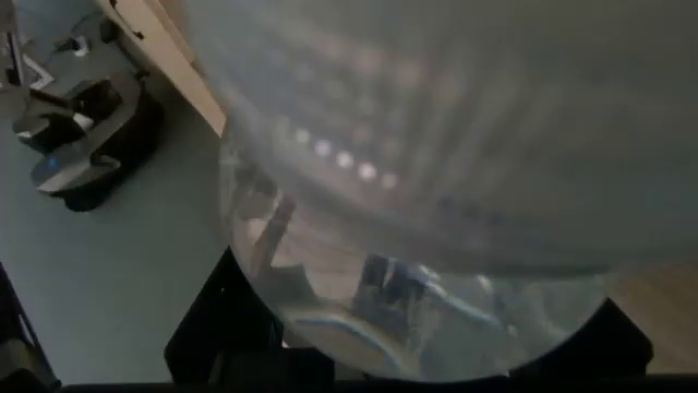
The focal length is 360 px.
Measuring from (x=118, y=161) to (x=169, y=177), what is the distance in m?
0.176

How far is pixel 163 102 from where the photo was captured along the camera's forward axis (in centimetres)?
140.4

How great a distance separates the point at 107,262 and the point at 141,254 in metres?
0.127

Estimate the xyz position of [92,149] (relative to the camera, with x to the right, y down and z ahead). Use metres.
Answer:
(-0.839, -0.148, 1.141)

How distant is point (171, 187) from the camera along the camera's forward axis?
134.3 cm

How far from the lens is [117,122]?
115.4 cm

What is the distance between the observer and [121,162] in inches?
49.41

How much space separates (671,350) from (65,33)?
1.975 metres

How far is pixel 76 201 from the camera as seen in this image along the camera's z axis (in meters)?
1.262

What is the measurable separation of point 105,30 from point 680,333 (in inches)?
71.33

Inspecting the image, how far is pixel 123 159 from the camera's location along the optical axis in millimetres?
1260

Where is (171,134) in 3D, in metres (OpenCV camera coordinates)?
(-0.695, -0.233, 1.376)

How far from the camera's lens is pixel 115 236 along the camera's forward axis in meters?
1.297

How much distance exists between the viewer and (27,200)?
1.425 metres

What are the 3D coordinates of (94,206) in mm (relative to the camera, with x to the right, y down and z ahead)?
(-965, 47, 1323)

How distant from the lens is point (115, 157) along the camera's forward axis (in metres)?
1.221
